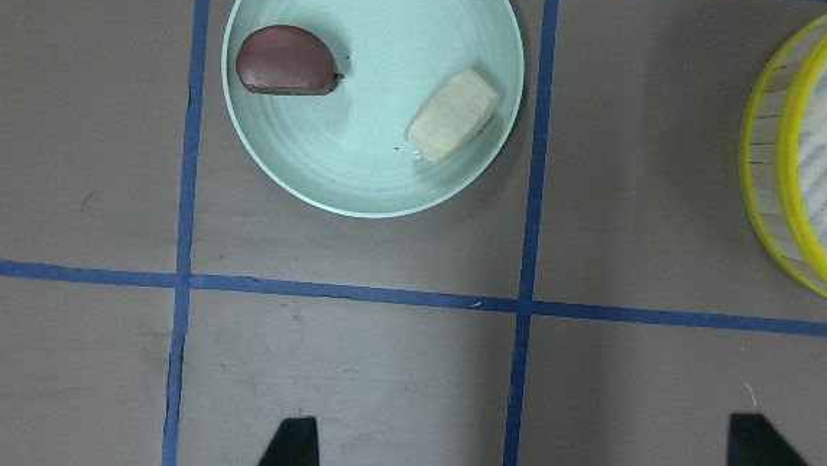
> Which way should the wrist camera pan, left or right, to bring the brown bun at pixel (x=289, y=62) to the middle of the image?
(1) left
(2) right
(1)
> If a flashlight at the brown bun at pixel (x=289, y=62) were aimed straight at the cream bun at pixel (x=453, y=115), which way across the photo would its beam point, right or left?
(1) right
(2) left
(1)
